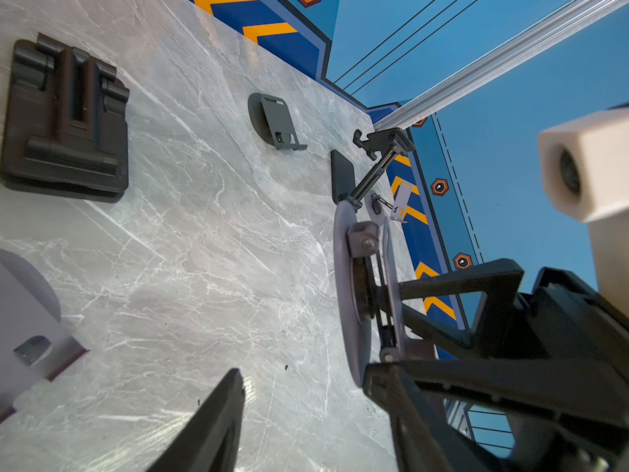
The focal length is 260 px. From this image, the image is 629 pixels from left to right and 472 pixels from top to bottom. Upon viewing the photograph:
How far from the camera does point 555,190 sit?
107mm

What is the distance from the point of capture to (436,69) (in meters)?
0.61

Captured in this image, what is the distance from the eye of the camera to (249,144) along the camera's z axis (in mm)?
360

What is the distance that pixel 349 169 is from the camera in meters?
0.54

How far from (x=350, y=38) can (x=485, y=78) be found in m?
0.37

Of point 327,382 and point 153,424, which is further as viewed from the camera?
point 327,382

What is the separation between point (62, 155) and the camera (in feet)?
0.59

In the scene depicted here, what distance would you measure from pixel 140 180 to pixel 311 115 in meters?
0.34

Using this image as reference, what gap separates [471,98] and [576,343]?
0.71 meters

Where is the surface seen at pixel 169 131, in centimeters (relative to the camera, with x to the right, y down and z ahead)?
(-15.3, -10.4, 27.9)

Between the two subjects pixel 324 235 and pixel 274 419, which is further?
pixel 324 235

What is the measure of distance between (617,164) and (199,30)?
1.415ft

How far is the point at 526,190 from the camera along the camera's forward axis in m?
0.59

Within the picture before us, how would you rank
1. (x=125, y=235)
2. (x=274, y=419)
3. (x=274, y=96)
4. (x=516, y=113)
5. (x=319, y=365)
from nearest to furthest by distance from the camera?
1. (x=125, y=235)
2. (x=274, y=419)
3. (x=319, y=365)
4. (x=274, y=96)
5. (x=516, y=113)

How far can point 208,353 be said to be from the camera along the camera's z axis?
9.84 inches

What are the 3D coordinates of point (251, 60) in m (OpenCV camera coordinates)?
(-0.099, -0.257, 0.411)

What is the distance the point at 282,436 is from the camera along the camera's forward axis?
285 mm

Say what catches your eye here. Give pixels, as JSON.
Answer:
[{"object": "stand", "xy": [355, 330]}]
